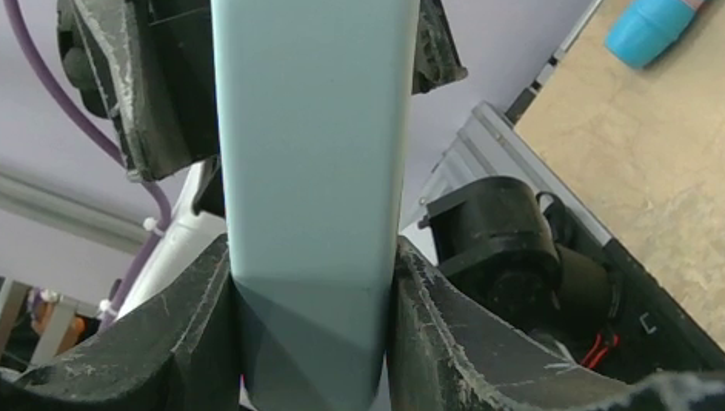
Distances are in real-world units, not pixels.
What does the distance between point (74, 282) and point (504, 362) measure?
0.984 meters

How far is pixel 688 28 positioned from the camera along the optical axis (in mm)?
532

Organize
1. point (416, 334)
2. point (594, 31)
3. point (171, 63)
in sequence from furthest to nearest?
point (594, 31) > point (171, 63) > point (416, 334)

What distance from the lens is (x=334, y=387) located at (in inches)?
4.85

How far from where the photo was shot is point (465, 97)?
730mm

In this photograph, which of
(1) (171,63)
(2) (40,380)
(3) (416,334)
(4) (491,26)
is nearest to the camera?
(2) (40,380)

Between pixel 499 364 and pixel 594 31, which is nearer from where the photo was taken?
pixel 499 364

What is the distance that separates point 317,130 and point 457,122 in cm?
67.0

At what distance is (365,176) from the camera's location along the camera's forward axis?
98 millimetres

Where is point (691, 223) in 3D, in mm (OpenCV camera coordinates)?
(225, 12, 471)

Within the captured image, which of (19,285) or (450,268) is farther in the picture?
(19,285)

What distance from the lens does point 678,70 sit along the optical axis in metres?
0.527

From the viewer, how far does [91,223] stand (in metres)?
0.686

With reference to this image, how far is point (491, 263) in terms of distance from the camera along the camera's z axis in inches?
16.51

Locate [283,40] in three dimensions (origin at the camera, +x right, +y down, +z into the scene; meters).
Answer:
(-0.010, -0.021, 0.084)

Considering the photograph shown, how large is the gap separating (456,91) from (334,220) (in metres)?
0.645

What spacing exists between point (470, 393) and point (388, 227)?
0.040 m

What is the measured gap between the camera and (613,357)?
476mm

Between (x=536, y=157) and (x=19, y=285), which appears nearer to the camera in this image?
(x=536, y=157)

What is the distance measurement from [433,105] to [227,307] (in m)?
0.643

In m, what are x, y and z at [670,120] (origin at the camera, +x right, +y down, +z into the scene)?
(0.233, -0.065, 0.518)

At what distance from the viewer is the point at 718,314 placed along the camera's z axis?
0.435 meters

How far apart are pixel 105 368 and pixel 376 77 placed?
0.049 m
